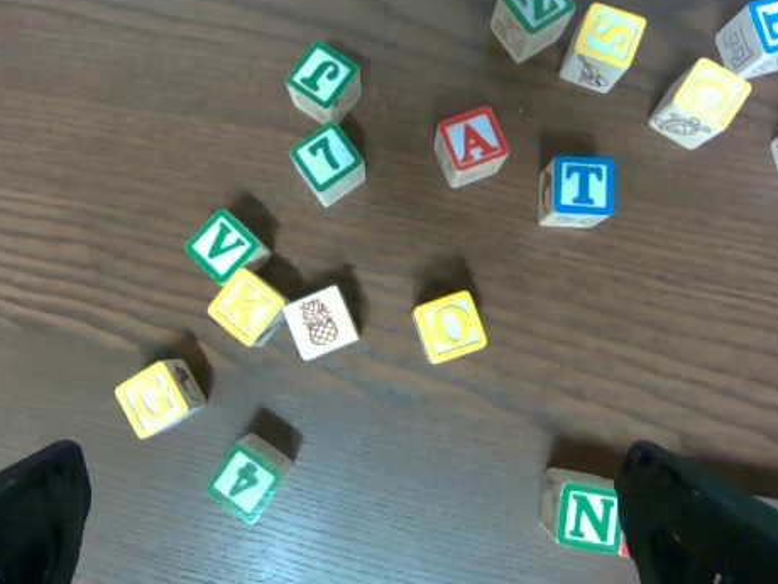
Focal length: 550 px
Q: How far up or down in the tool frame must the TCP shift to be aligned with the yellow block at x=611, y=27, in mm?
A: 65 mm up.
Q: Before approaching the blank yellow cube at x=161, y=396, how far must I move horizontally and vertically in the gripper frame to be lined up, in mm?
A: 95 mm left / 105 mm down.
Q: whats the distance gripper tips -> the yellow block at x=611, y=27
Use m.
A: ~0.289 m.
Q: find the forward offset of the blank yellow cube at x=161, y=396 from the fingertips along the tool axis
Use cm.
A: ~15.5 cm.
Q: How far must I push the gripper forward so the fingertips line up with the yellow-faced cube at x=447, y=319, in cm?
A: ~16.8 cm.
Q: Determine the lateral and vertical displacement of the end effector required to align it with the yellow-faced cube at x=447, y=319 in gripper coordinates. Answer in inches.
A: 2.0 in right / 2.6 in down.
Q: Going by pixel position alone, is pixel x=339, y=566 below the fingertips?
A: Yes.
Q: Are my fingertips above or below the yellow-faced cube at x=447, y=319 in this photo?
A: Below.
